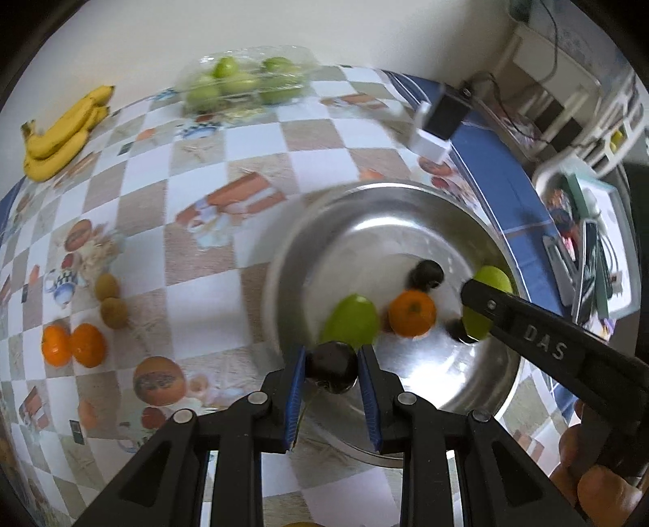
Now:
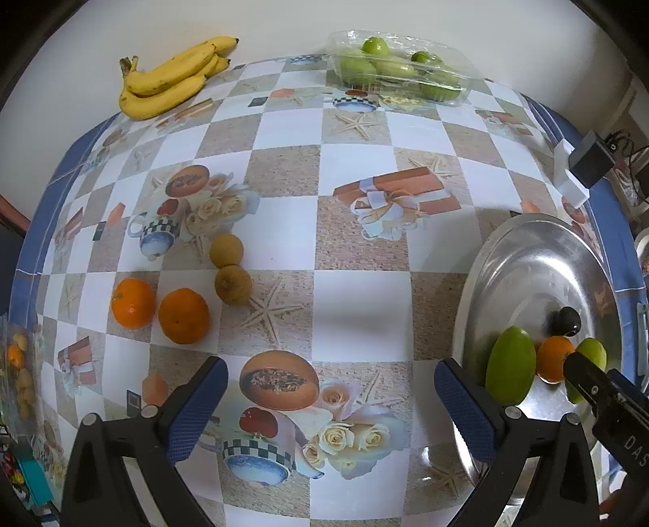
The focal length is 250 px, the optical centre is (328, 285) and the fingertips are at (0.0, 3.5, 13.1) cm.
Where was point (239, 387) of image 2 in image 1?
[134, 393]
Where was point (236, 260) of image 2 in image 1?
[112, 293]
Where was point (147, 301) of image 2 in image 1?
[65, 341]
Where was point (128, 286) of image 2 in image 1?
[49, 332]
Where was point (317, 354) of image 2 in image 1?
[179, 353]
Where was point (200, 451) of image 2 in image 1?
[125, 455]
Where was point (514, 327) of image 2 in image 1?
[354, 293]
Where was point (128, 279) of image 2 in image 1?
[49, 327]
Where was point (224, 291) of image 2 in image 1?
[106, 319]
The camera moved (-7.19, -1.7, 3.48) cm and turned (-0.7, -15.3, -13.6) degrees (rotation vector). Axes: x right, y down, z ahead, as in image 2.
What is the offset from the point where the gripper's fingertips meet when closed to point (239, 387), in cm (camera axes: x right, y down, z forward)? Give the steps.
In image 1: (134, 393)
Lens distortion: too large to triangulate
Depth by eye ≈ 15.1 cm
Right of the camera ≈ -6.0 cm
Down from the camera ≈ 6.9 cm
Offset = (right, down, depth) - fingertips = (-6.0, 6.9, 15.1) - (0.0, 3.5, 13.1) = (-6.0, 3.4, 2.0) cm
Between the fingers? no
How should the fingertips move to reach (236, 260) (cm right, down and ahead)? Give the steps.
In image 1: (112, 293)
Lens distortion: too large to triangulate
Depth by eye ≈ 16.3 cm
Right of the camera ≈ -6.3 cm
Down from the camera ≈ -1.7 cm
Offset = (right, down, depth) - fingertips = (-6.3, -1.7, 16.3) - (0.0, 3.5, 13.1) = (-6.3, -5.2, 3.2) cm
Between the fingers? no
